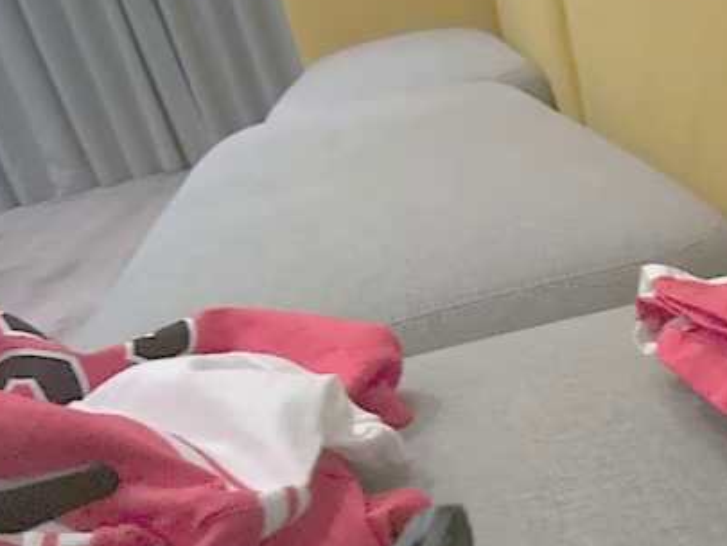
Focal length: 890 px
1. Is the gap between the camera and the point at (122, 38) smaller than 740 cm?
Yep.
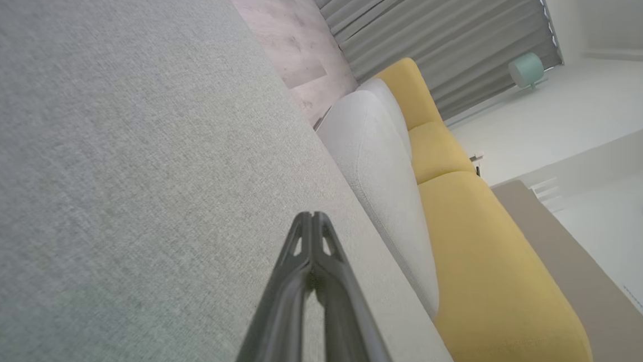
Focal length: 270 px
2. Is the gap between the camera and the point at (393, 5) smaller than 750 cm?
Yep.
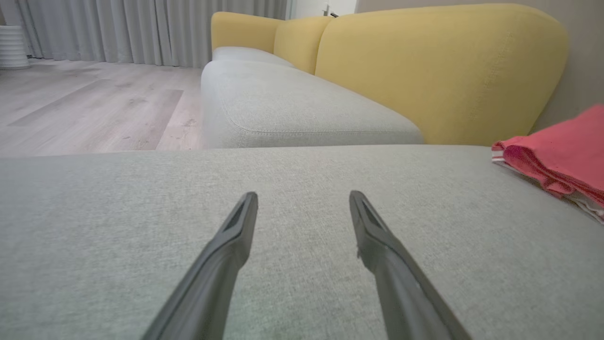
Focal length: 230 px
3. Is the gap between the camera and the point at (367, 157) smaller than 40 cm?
Yep.
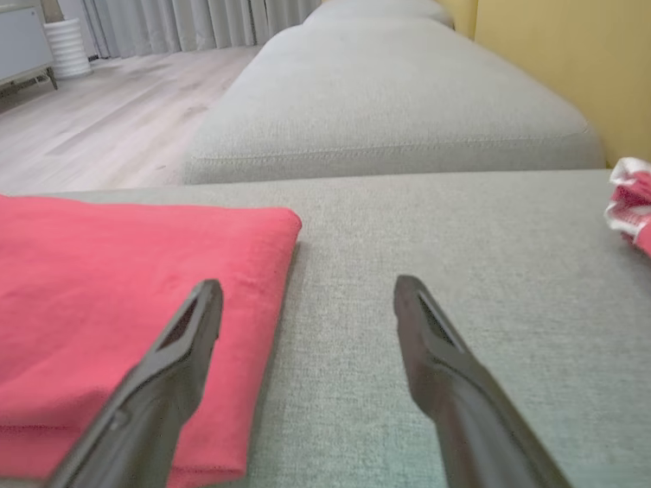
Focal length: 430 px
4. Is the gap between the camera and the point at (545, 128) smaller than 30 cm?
Nope.
